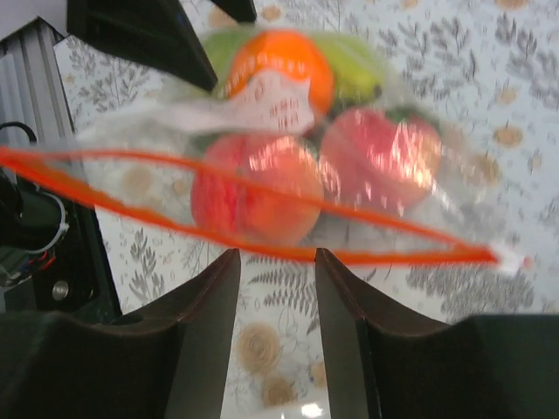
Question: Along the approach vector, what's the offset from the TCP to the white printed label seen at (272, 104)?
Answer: approx. 0.083 metres

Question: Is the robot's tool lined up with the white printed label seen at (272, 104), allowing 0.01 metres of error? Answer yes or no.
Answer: no

